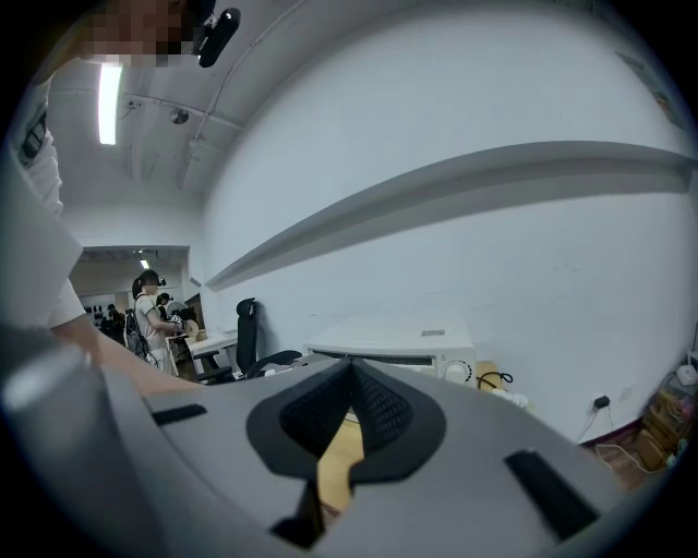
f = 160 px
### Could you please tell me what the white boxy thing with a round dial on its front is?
It appears to be a white countertop oven.

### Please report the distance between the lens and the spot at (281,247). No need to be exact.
Roughly 1111 mm.

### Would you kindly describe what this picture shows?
A wide fisheye view from a gripper with black fingertips shows a white-walled room with a white countertop appliance, a black office chair, and people working in the background.

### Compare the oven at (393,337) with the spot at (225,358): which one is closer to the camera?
I'd say the oven at (393,337).

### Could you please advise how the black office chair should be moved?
Roll or push it gently.

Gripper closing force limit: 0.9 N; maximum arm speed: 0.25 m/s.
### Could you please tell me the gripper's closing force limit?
0.9 N

